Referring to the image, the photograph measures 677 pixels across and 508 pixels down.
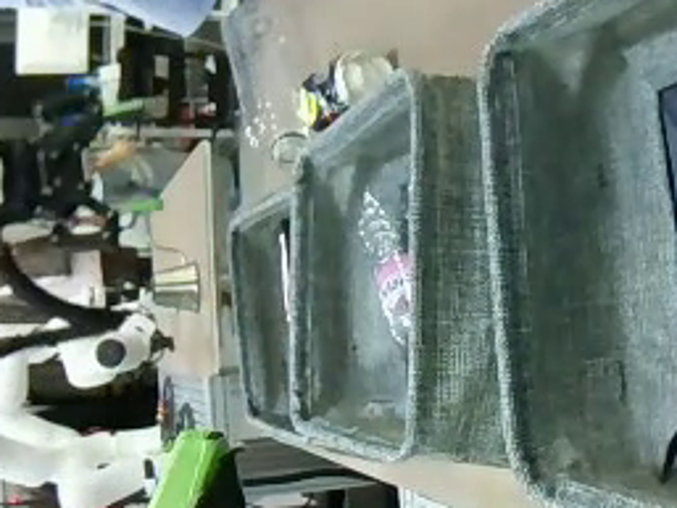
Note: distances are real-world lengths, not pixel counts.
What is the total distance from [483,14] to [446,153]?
18.1 centimetres

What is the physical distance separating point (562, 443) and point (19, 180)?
546mm

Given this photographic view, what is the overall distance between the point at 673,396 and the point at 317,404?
0.380m

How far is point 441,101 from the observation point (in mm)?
504

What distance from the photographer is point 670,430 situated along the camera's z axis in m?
0.431

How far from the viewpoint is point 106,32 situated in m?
5.372

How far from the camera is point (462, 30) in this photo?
0.673m

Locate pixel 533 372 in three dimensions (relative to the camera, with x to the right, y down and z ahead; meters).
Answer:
(0.092, 0.057, 0.443)

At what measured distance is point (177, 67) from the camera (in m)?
5.515

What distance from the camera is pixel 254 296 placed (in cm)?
106.3

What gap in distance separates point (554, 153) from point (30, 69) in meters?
5.299

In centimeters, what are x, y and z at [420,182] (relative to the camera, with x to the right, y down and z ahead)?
(4.2, -3.7, 49.5)

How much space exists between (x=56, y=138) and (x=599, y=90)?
529 mm

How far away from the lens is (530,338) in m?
0.444

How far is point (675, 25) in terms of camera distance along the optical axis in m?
0.401

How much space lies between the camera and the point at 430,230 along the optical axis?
494 millimetres

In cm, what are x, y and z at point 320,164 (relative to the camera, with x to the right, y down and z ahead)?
(-1.6, -7.2, 77.0)
